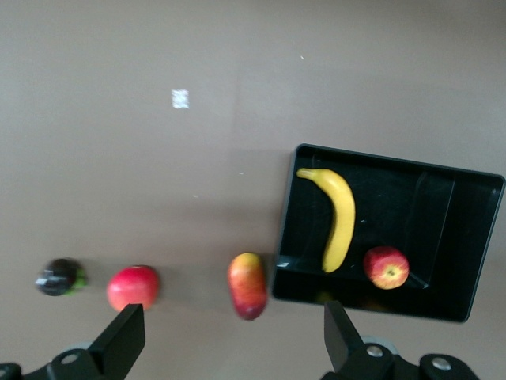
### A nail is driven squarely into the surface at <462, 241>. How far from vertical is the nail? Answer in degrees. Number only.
89

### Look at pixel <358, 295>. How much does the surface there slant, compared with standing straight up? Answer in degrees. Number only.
3

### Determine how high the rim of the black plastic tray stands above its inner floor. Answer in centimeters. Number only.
10

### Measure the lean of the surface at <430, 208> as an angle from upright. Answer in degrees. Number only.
89

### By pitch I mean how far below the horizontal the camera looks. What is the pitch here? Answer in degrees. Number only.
81

